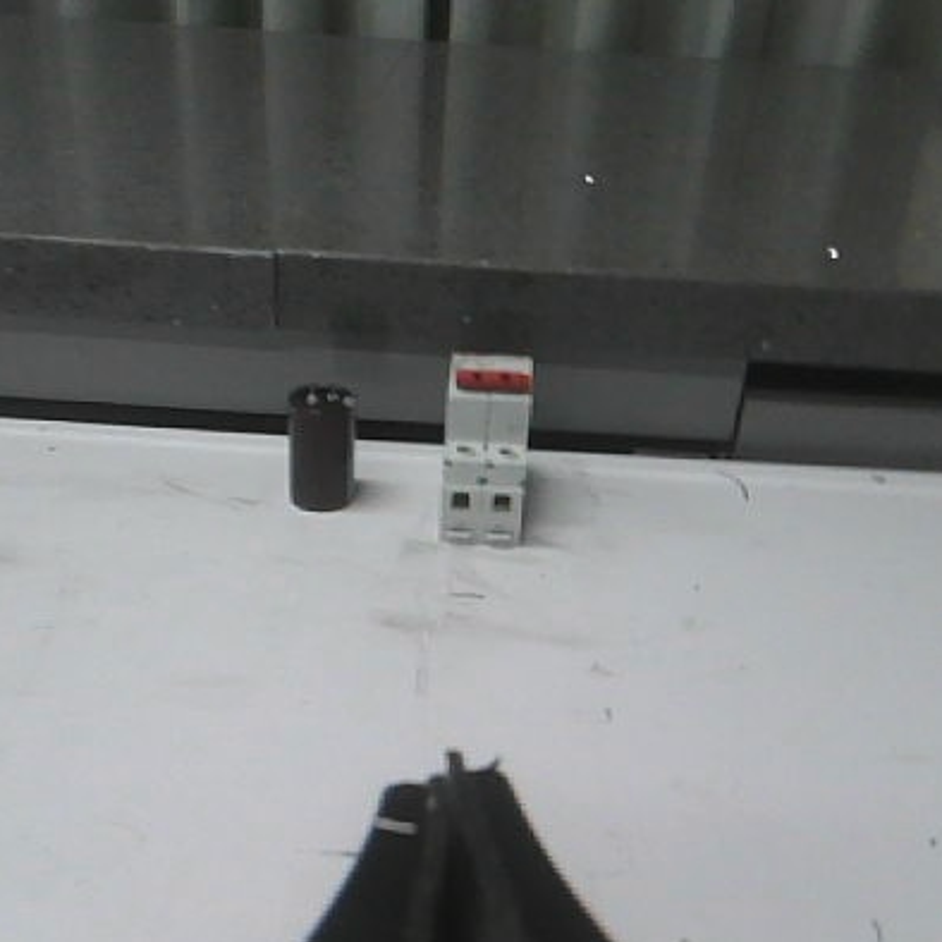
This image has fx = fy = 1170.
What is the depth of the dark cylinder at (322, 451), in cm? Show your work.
True size ≈ 5.5 cm
Endpoints: (322, 386), (322, 510)
Apparent size = 510 − 386 = 124 px
Depth = focal length × true size ÷ apparent size = 1170 × 5.5 ÷ 124 = 51.9 cm
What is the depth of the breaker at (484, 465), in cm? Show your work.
True size ≈ 7.8 cm
Endpoints: (480, 540), (492, 357)
Apparent size = √((492 − 480)² + (540 − 357)²) = 183 px
Depth = focal length × true size ÷ apparent size = 1170 × 7.8 ÷ 183 = 49.9 cm
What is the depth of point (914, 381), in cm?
57.1
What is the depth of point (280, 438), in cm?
58.6
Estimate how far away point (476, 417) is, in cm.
49.0
